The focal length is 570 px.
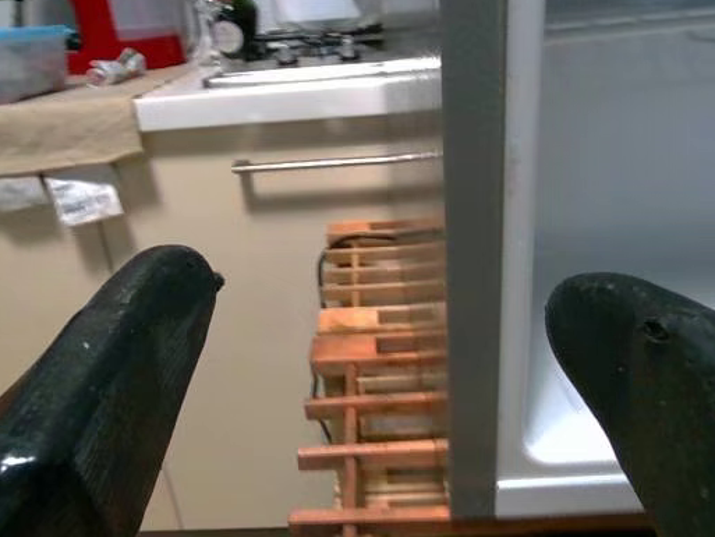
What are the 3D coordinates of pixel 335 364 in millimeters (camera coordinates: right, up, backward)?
(-17, -71, -420)

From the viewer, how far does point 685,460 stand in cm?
7.3

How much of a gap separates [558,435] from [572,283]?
0.733 ft

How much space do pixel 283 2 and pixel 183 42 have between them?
0.791 ft

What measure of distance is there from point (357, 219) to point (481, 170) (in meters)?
0.462

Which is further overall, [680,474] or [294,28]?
[294,28]

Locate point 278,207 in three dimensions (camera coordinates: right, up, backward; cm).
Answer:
(-9.8, 7.5, -67.4)

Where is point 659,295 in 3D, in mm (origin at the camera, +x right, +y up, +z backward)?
(43, -4, -82)

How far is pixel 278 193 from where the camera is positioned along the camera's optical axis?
26.27 inches

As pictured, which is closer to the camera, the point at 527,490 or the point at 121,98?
the point at 527,490

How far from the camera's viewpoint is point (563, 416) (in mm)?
304

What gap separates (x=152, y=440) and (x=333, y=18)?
873 mm

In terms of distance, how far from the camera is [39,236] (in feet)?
2.279

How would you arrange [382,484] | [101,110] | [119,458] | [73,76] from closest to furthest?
[119,458] → [382,484] → [101,110] → [73,76]

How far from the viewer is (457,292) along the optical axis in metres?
0.244

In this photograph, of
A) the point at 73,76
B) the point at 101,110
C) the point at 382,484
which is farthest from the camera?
the point at 73,76

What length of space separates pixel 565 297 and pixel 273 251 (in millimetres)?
618

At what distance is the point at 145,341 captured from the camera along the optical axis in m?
0.072

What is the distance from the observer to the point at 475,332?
9.88 inches

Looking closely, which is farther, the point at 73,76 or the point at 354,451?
the point at 73,76

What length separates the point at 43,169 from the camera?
2.059 ft

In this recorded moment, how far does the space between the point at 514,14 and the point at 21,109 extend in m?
0.609

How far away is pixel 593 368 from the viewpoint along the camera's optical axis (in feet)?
0.304
